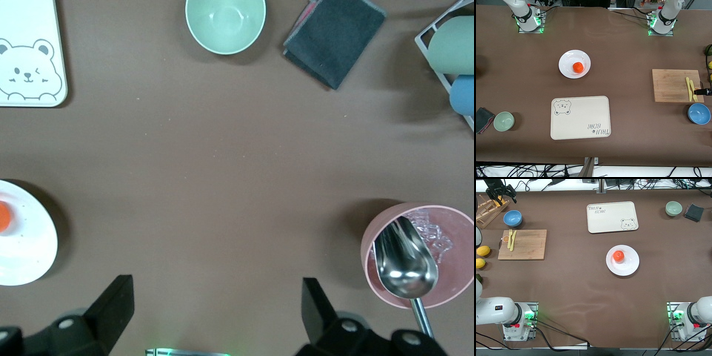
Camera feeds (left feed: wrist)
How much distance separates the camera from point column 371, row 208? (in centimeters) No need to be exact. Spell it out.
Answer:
Fifty-six centimetres
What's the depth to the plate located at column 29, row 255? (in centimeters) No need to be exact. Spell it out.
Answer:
Fifty-eight centimetres
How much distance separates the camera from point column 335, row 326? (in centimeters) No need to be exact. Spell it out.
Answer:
Eleven centimetres
